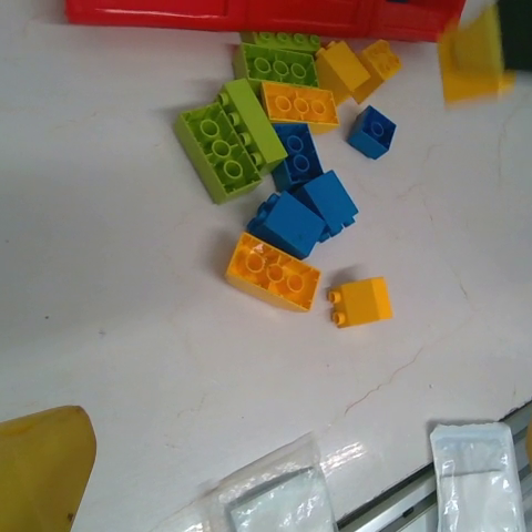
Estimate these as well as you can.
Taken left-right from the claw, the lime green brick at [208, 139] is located 7cm to the left.
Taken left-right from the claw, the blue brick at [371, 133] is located 6cm to the right.
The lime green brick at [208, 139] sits 30cm from the camera.
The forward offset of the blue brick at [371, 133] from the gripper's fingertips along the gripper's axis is 31cm.
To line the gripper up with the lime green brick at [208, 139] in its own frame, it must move 2cm up.
